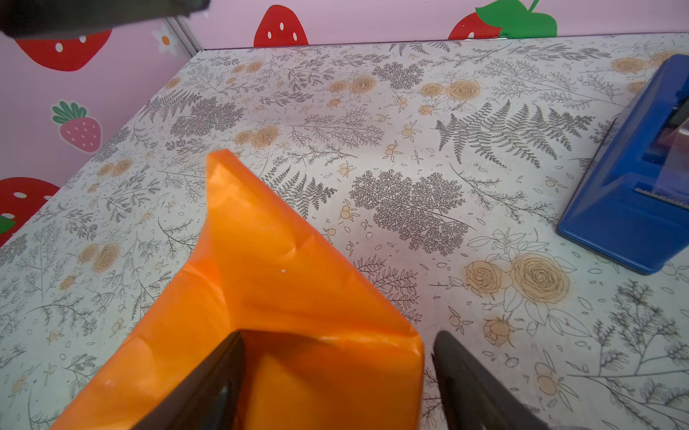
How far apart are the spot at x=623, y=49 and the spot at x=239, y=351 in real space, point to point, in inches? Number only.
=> 19.5
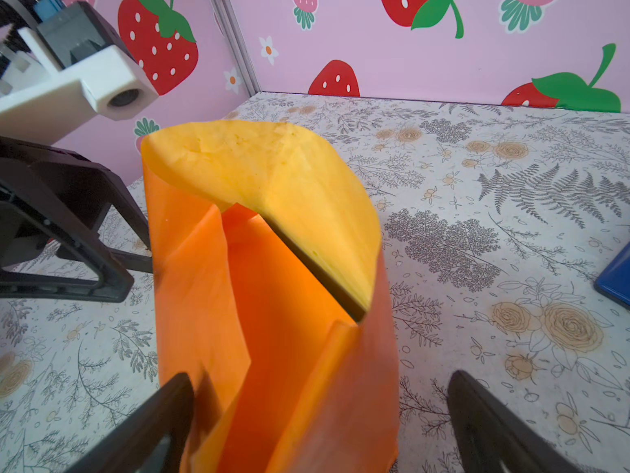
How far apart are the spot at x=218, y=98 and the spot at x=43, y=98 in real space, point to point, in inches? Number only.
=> 26.8
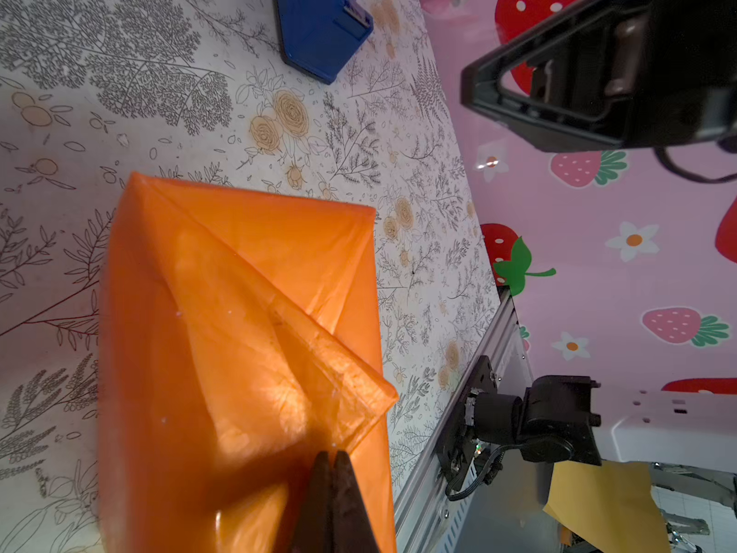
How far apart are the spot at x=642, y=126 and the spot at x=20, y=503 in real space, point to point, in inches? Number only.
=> 12.9
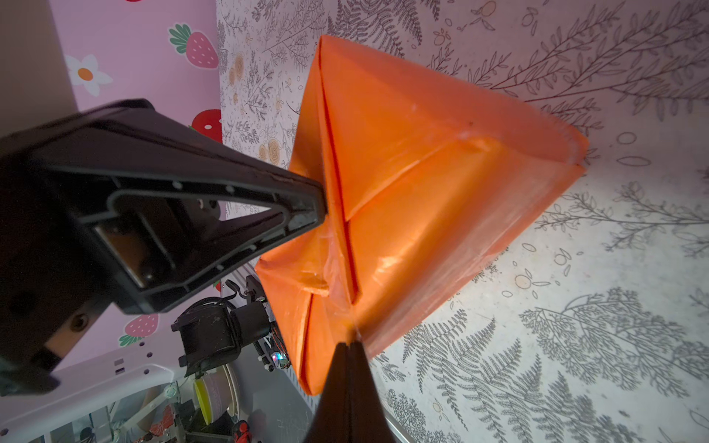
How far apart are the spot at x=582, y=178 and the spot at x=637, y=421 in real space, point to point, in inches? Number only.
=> 5.0
